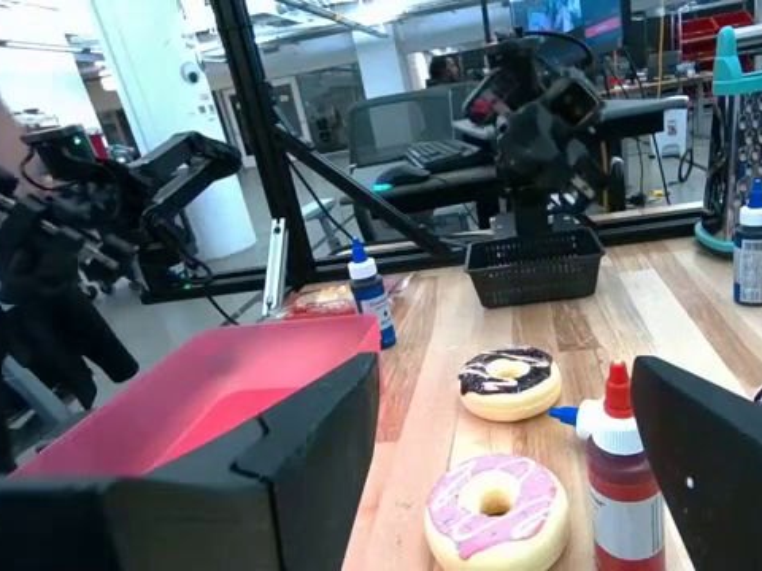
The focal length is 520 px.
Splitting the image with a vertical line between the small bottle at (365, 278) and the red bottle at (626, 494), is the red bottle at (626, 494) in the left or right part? right
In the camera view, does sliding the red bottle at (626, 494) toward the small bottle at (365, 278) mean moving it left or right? left
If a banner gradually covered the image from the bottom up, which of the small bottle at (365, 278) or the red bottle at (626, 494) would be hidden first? the red bottle
